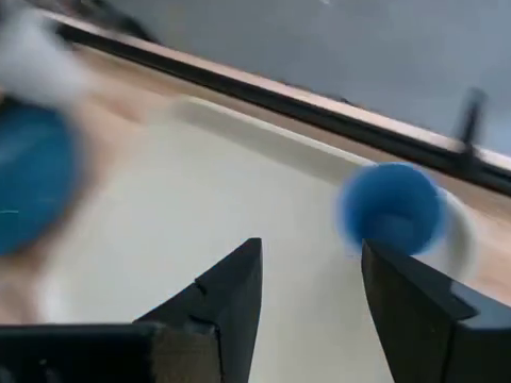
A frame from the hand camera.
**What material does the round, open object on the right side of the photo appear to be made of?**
It appears to be made of plastic.

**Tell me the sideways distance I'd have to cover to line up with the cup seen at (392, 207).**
right: 0.098 meters

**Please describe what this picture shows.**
The picture is a blurry view past a dark gripper toward a pale tray-like surface, with a blue cup on the right and a round blue object on the left.

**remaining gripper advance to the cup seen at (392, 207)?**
0.223 meters

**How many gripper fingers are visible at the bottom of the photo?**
Two gripper fingers are visible.

